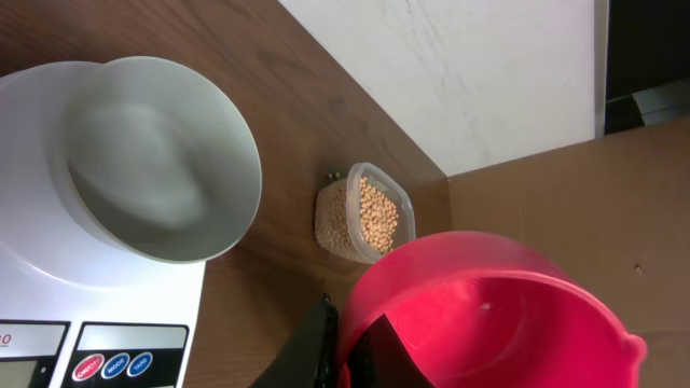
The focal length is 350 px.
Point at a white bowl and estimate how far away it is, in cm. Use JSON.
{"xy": [164, 165], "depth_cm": 23.6}
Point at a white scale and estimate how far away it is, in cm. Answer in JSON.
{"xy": [99, 305], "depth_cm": 20.4}
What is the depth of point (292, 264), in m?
0.385
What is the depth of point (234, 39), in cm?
37.5
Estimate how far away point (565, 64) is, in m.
0.595
